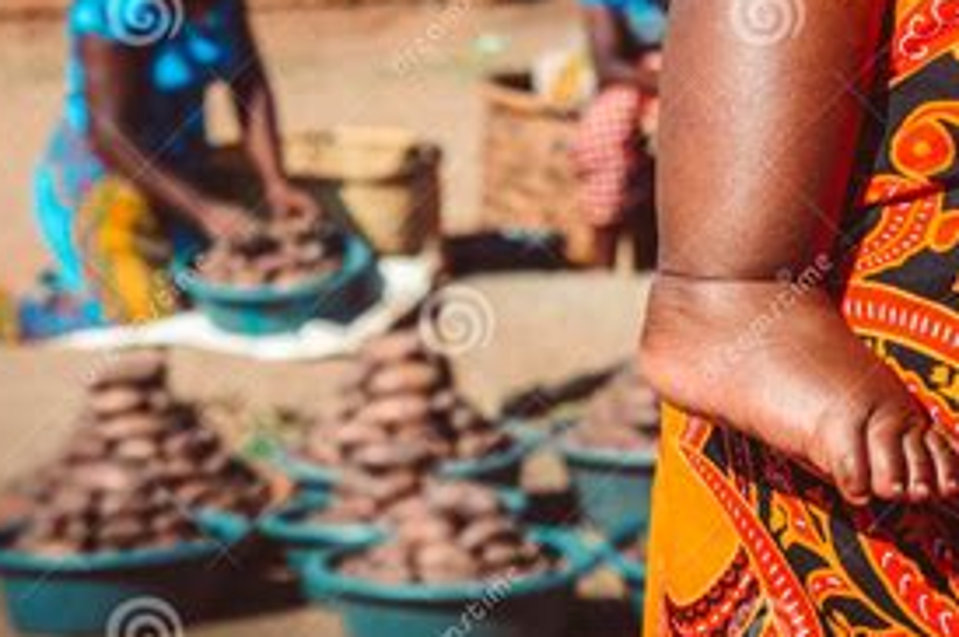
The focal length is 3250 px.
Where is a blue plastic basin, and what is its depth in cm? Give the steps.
Pixel: (456, 610)
Edge pixels: (313, 600), (572, 603)
Size in pixels = √((572 - 313)² + (603 - 600)²) = 259 px
Actual size ≈ 35.0 cm
Depth = focal length × actual size / size in pixels = 3250 × 35.0 / 259 = 439.2 cm
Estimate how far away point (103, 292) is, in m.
5.727
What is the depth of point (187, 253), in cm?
572.0
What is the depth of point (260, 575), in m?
4.883
